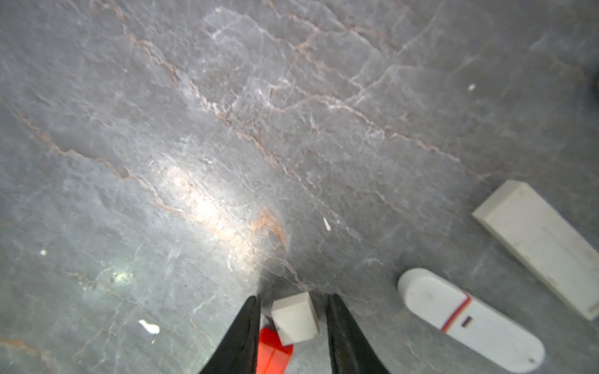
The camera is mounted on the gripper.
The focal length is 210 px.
Query: Is the red usb drive nearer to the camera than the white block, or the other way round?
Result: the white block
Query: is the small white cap thinner than 3 centimeters across
(yes/no)
Result: yes
Query: I want to know how far the red usb drive at [274, 352] is from the small white cap at [293, 318].
Result: 2.0 centimeters
